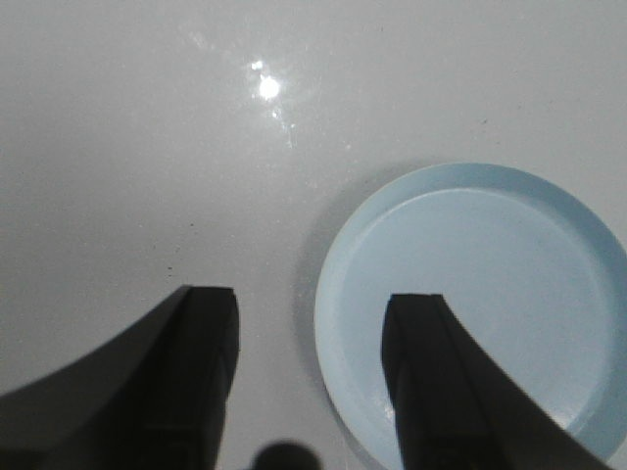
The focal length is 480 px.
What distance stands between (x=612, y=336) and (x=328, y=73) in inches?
9.47

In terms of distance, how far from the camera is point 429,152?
1.032ft

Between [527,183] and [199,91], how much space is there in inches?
8.72

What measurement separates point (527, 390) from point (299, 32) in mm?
271

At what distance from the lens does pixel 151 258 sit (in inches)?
11.85

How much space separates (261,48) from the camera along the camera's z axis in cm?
33.4

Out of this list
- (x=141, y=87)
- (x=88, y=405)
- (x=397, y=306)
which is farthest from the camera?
(x=141, y=87)

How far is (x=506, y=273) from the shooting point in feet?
0.97

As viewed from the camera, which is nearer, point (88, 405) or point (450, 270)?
point (88, 405)

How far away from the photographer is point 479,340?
0.29 m

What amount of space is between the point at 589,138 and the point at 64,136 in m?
0.34

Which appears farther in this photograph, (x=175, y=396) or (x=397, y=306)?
(x=397, y=306)

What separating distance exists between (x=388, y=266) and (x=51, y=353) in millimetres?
209

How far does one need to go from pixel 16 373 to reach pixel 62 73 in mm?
196

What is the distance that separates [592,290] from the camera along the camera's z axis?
0.29 m

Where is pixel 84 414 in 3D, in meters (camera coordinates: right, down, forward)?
(-0.031, 0.027, 0.066)

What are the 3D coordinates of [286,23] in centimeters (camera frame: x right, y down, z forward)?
(-1.9, -13.3, 33.9)

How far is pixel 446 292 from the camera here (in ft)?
0.96

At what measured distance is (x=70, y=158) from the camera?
12.49 inches

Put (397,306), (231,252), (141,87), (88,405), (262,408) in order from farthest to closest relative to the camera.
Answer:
(141,87), (231,252), (262,408), (397,306), (88,405)

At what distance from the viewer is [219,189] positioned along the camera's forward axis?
31.1 cm

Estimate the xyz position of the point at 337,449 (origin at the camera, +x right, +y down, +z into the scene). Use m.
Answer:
(0.013, 0.134, 0.274)
